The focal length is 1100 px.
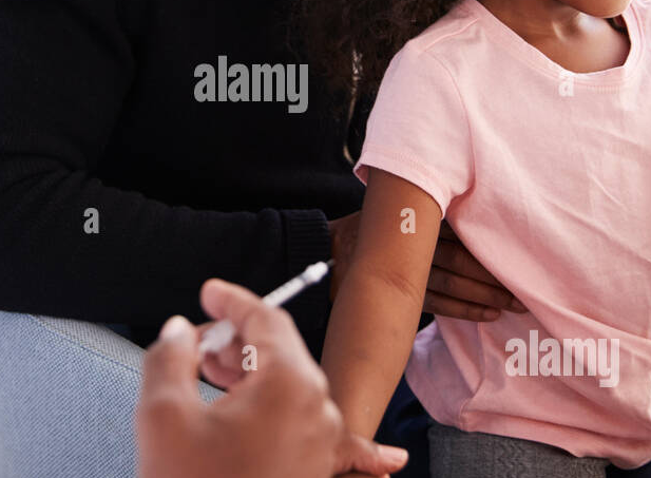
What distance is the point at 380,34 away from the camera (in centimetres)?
103

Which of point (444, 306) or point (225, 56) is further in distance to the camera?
point (225, 56)

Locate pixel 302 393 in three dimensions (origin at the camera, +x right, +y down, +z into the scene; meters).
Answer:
(-0.01, 0.07, 0.52)

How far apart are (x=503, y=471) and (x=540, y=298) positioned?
149 mm

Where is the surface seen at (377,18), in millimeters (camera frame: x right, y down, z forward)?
(49, -208, 1030)

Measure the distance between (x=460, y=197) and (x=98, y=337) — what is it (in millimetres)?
347

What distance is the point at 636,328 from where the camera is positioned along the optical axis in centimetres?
100

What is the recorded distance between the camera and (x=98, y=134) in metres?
1.09

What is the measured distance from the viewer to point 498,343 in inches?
39.0

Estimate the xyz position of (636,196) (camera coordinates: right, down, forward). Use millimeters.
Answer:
(276, -39, 998)

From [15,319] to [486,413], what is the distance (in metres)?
0.44

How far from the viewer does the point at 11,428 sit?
1.06 metres

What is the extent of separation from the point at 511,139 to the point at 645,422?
272 mm

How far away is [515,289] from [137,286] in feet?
1.12

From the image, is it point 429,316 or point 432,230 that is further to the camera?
point 429,316

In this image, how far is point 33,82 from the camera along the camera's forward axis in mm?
1034

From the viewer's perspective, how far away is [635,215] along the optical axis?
995 mm

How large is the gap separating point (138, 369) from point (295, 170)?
0.32 meters

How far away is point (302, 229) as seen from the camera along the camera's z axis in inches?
41.0

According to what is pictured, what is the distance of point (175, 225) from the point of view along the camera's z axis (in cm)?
104
